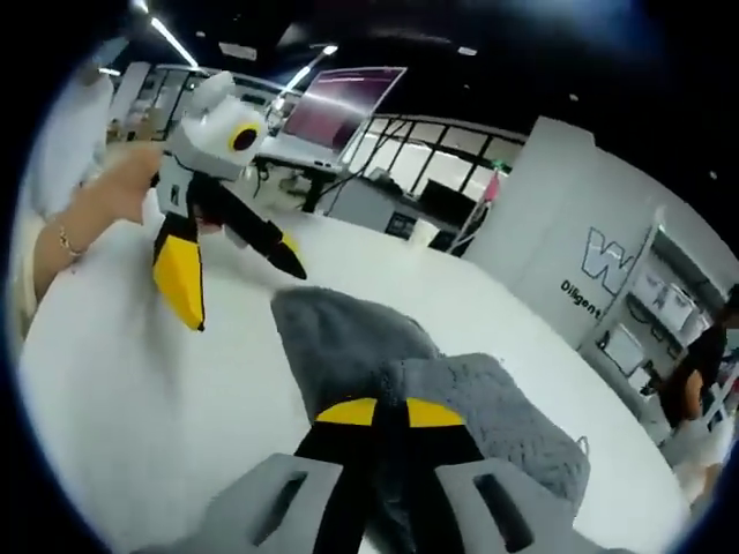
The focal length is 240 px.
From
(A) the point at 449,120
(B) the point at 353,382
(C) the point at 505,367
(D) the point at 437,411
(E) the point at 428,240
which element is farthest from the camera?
(A) the point at 449,120

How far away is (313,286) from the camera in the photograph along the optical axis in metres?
0.279

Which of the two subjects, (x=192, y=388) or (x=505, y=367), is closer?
(x=192, y=388)

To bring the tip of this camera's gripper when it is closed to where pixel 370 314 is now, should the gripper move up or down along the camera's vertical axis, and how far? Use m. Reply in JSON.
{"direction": "up", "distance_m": 0.029}

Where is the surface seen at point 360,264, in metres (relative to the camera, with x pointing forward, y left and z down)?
(0.416, 0.038, -0.040)

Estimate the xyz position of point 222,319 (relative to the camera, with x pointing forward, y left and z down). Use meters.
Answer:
(0.177, 0.139, 0.026)

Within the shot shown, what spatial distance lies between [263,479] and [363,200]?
240.8 cm

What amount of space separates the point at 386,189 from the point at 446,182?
186.5 centimetres

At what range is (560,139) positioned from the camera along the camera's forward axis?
178.4 cm

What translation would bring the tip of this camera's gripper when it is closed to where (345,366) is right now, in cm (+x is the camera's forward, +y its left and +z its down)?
(5.4, 4.0, 0.5)

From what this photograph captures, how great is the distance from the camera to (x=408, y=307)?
360mm

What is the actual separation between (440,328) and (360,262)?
0.180m

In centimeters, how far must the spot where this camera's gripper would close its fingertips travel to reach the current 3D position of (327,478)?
7.9

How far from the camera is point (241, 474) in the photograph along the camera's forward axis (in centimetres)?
8.8

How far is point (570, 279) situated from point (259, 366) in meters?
2.662

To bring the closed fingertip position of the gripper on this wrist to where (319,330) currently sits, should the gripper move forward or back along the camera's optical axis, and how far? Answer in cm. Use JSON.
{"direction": "forward", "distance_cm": 8.2}

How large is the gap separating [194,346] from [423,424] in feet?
0.546

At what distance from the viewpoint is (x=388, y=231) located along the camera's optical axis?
218.4 centimetres

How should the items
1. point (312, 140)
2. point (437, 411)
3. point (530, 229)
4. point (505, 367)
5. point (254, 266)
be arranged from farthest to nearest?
point (530, 229) → point (312, 140) → point (505, 367) → point (254, 266) → point (437, 411)

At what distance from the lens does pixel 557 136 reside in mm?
1807

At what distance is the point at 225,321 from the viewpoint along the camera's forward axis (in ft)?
0.583

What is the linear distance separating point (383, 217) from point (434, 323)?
1884mm

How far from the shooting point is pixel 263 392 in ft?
0.474

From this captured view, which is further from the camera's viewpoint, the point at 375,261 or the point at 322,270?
the point at 375,261

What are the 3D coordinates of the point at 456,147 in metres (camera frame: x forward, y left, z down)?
(3.598, -1.277, -2.455)

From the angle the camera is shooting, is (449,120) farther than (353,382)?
Yes

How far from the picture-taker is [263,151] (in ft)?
0.996
